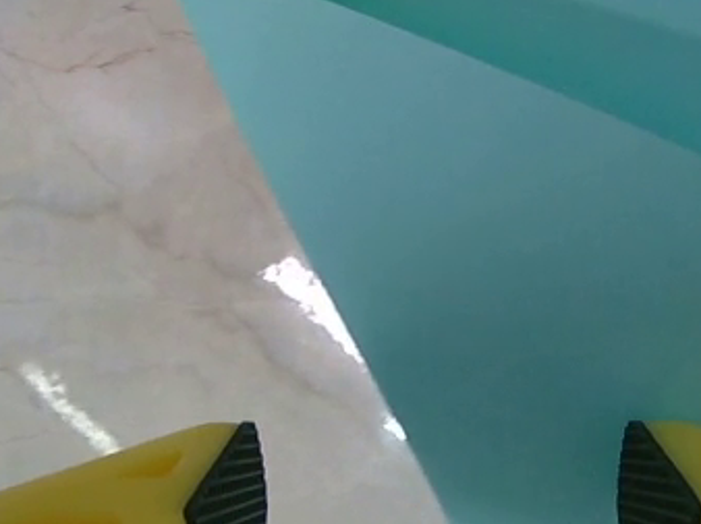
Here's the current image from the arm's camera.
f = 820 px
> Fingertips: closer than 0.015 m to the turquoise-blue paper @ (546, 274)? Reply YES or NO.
NO.
